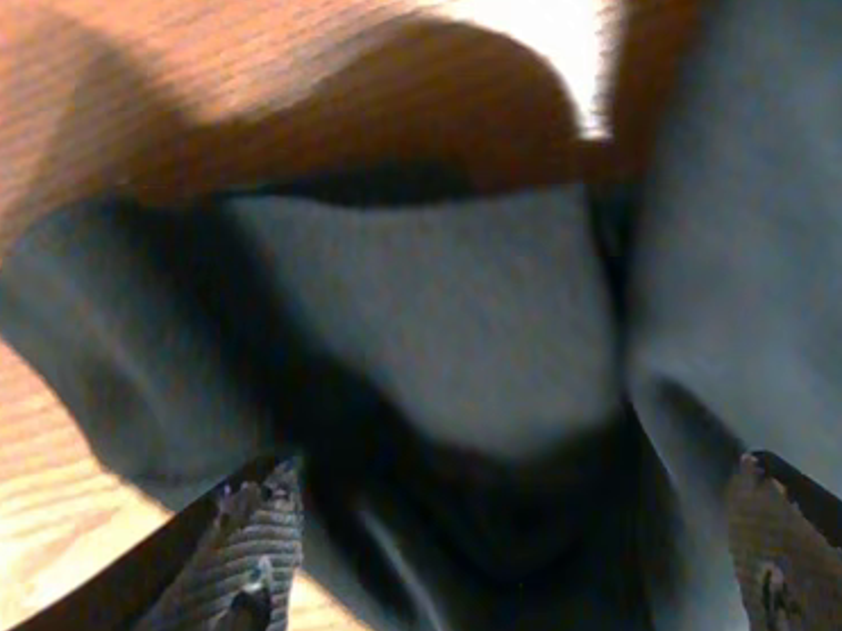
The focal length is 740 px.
Say the depth of the black garment at (477,421).
=> 0.159 meters
sideways move needed to align with the black garment at (477,421)?
=> 0.008 meters to the left
